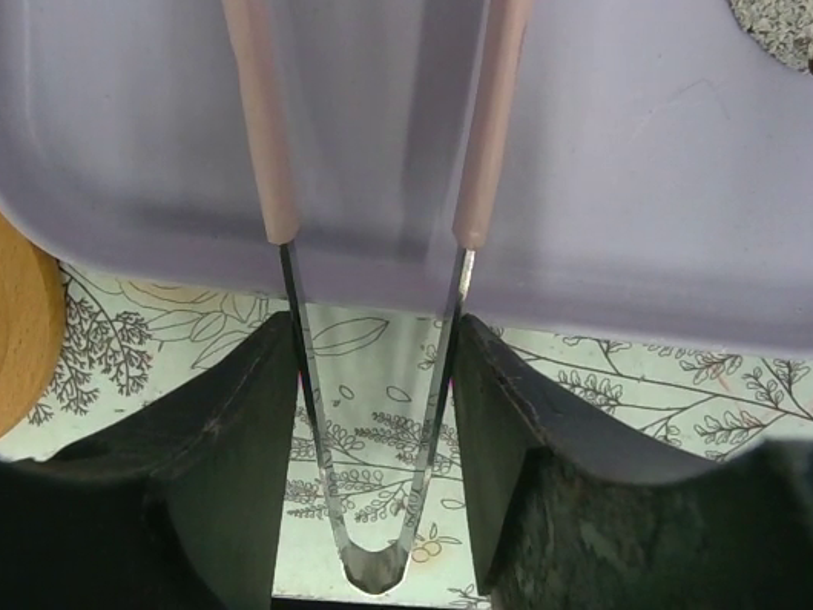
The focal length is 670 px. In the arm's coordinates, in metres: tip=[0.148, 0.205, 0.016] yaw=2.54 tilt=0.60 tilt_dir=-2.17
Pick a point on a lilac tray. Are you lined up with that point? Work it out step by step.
Lilac tray: pixel (744, 204)
Spot straight below the gripper: (376, 310)
Error right in the image ≈ 0.086 m
Error up in the image ≈ 0.026 m
Image right, in the arm's axes = (cos(yaw), sin(yaw)) = (cos(2.54), sin(2.54)) = (-0.824, 0.566)
Image up, in the arm's axes = (-sin(yaw), cos(yaw)) = (-0.566, -0.824)
Move = error right · image right + error up · image up = 0.086 · (-0.824, 0.566) + 0.026 · (-0.566, -0.824) = (-0.086, 0.027) m
New position = tip + move = (0.148, 0.205) + (-0.086, 0.027) = (0.062, 0.232) m
Length of the move = √((-0.086)² + 0.027²) = 0.090 m
Lined up (within 0.02 m)? 0.090 ≥ 0.02, so no
